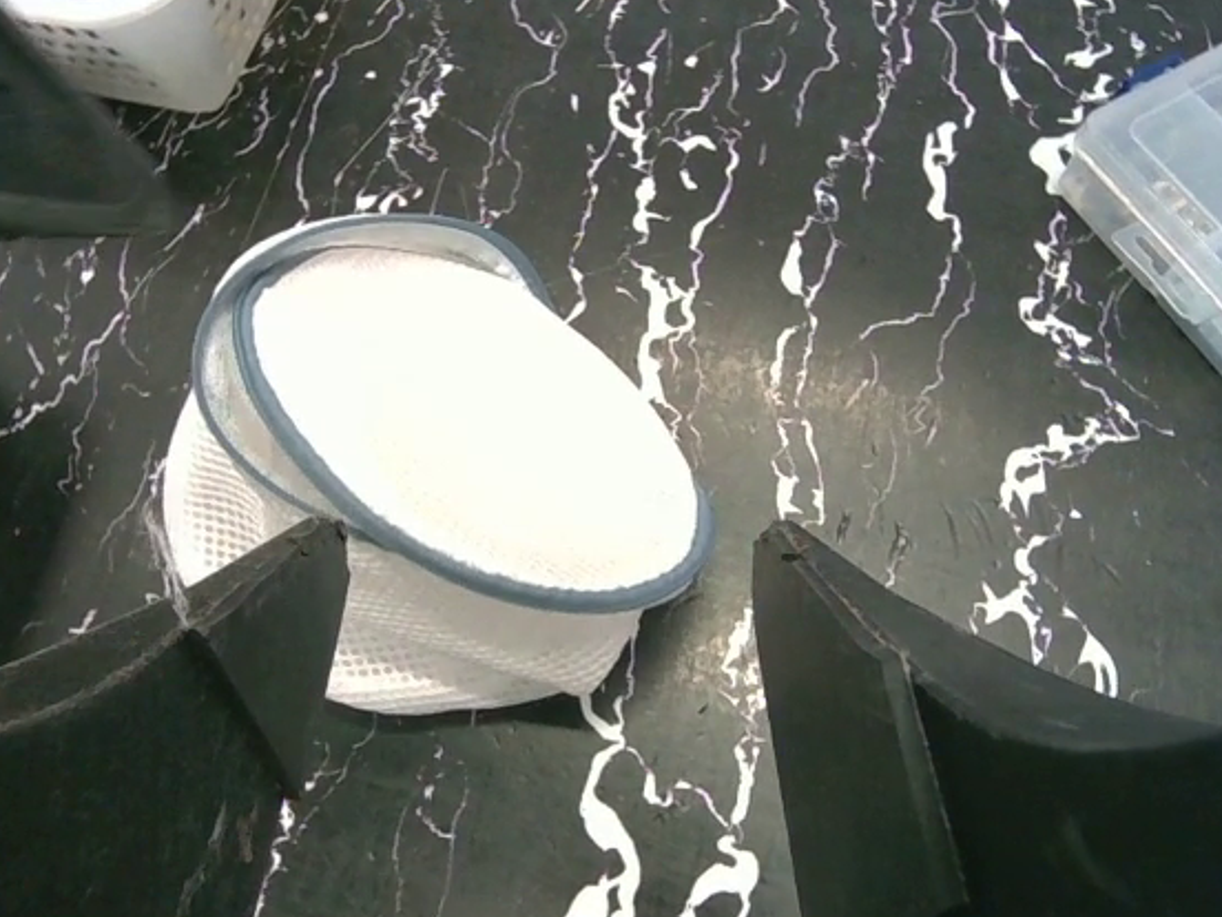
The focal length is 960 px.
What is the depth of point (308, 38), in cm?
47.8
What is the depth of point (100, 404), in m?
0.411
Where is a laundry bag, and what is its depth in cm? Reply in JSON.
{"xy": [406, 406], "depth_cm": 27.7}
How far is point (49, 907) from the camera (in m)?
0.068
